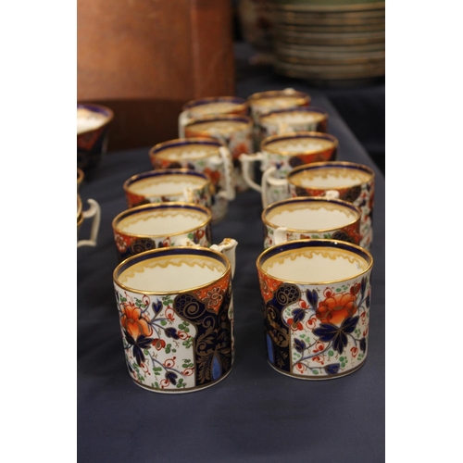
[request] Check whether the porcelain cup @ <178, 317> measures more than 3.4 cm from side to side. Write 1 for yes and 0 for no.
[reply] 1
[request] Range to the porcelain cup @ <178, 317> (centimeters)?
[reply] 62 cm
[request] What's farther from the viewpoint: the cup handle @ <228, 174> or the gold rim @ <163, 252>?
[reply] the cup handle
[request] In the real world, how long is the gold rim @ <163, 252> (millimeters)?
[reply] 67 mm
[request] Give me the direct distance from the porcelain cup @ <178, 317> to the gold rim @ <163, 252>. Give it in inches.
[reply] 3 in
